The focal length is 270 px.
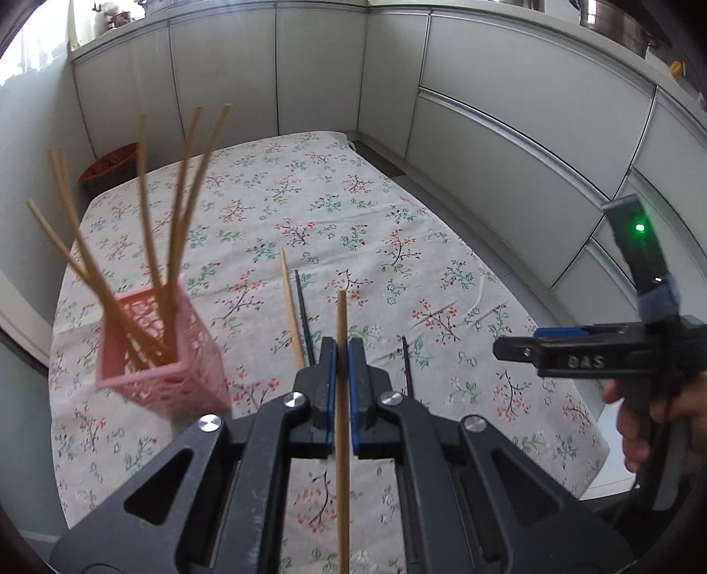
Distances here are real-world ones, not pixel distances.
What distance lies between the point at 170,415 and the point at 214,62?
1079 millimetres

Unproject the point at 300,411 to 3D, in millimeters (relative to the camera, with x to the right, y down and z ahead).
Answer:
(-12, 39, 73)

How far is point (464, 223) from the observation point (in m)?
0.902

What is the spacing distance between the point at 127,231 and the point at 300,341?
1.139 ft

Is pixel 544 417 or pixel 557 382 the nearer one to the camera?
pixel 544 417

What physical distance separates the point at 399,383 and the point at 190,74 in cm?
111.4

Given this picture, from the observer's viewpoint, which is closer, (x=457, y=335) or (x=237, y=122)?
(x=457, y=335)

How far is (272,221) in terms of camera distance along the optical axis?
0.362 meters

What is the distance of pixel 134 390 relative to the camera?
0.127 m

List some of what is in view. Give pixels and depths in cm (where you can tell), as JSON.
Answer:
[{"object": "floral tablecloth", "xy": [354, 230], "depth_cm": 36.0}, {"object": "pink lattice holder", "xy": [164, 353], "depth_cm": 17.5}, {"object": "black chopstick", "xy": [304, 318], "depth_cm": 26.7}, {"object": "red-brown basket", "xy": [108, 170]}, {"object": "wooden chopstick", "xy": [341, 318]}]

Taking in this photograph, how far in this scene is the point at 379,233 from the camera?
0.360 meters

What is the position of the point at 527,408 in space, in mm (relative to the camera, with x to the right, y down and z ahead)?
(187, 131, 203)

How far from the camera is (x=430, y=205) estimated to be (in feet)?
3.138

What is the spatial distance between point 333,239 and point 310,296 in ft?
0.303

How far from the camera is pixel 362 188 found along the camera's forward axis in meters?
0.426

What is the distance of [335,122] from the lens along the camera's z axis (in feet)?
3.723

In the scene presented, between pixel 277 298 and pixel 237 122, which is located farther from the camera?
pixel 237 122

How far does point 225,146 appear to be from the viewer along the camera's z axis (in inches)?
37.88
